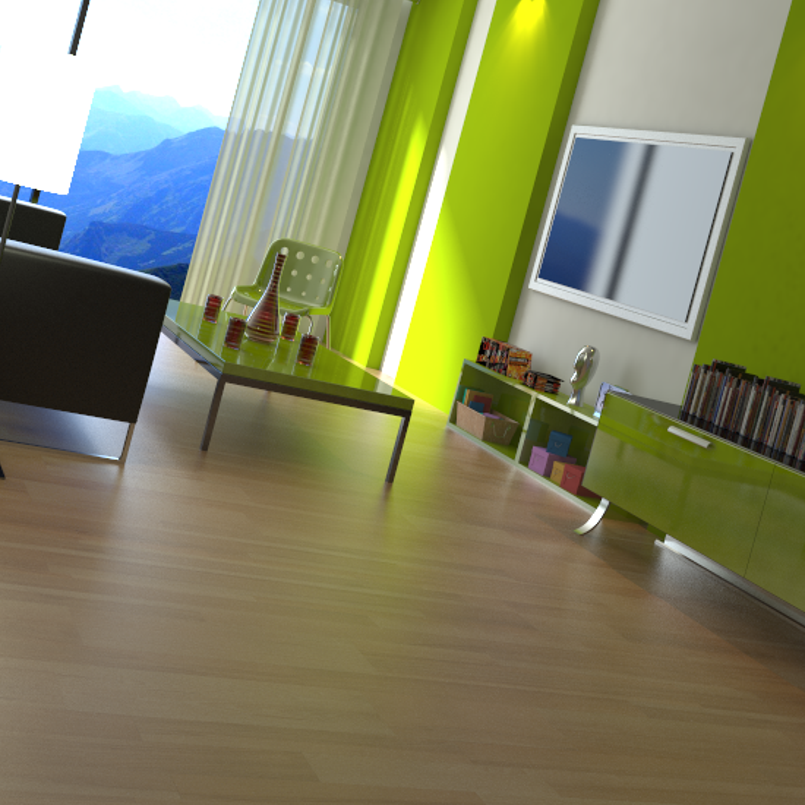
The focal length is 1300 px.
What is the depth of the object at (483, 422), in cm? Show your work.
Edges: (455, 412), (517, 429)
Actual size ≈ 34.6 cm
Size in pixels = √((517 − 455)² + (429 − 412)²) = 64 px
Depth = focal length × actual size / size in pixels = 1300 × 34.6 / 64 = 702.8 cm
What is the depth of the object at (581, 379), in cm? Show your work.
Edges: (591, 345), (570, 406)
Actual size ≈ 31.3 cm
Size in pixels = √((591 − 570)² + (406 − 345)²) = 65 px
Depth = focal length × actual size / size in pixels = 1300 × 31.3 / 65 = 626.0 cm
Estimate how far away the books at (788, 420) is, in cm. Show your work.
Edges: (791, 396), (779, 454)
Actual size ≈ 21.6 cm
Size in pixels = √((791 − 779)² + (454 − 396)²) = 59 px
Depth = focal length × actual size / size in pixels = 1300 × 21.6 / 59 = 475.9 cm
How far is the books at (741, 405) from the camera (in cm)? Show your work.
Edges: (744, 380), (735, 431)
Actual size ≈ 19.6 cm
Size in pixels = √((744 − 735)² + (431 − 380)²) = 52 px
Depth = focal length × actual size / size in pixels = 1300 × 19.6 / 52 = 490.0 cm
